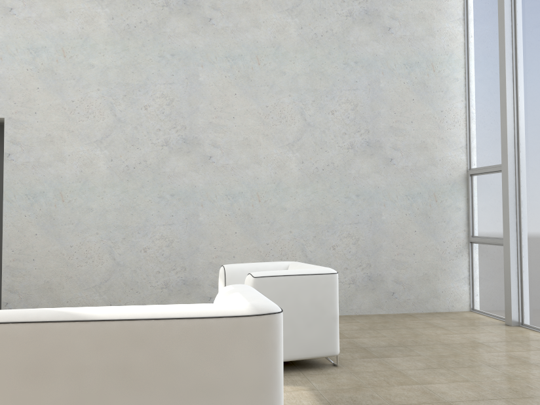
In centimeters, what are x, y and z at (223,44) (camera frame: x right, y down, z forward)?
(-51, -171, 625)

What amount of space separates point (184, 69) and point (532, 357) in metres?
4.25

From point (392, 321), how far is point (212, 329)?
3982mm

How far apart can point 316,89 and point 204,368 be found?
4517mm

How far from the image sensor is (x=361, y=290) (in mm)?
6487

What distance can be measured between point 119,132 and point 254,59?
65.2 inches

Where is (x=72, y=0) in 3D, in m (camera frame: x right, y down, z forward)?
(-2.06, -2.11, 5.97)

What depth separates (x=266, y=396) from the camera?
2.49 meters

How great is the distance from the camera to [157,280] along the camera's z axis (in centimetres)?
607

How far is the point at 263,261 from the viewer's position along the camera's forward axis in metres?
6.29

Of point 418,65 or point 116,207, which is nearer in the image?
point 116,207

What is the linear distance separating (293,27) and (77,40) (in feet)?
7.61

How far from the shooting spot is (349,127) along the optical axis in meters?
6.50

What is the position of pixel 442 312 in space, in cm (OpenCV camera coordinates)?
(194, 124, 660)

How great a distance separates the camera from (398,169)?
6601 millimetres

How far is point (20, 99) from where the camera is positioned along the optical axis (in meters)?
5.85

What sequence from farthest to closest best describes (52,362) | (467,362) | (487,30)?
(487,30) → (467,362) → (52,362)

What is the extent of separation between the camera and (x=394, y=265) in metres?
6.56

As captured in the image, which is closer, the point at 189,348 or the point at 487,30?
the point at 189,348

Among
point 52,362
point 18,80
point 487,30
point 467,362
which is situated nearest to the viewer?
point 52,362

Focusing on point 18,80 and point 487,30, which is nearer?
point 18,80

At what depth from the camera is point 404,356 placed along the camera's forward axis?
4.59 meters

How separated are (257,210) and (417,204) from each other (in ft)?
6.06
